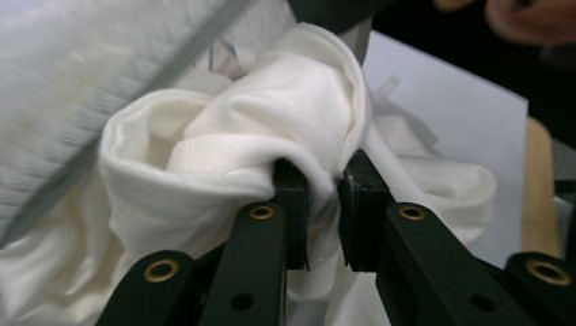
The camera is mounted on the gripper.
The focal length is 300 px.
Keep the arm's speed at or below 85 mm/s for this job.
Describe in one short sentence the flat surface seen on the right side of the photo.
It is a smooth, pale surface with a light brown, wood-like edge beside it.
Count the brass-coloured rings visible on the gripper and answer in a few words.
Four rings
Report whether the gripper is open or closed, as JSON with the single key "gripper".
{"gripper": "closed"}
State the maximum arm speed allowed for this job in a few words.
85 mm/s
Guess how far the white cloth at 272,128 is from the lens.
I'd estimate 3.4 inches.
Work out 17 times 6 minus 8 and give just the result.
94
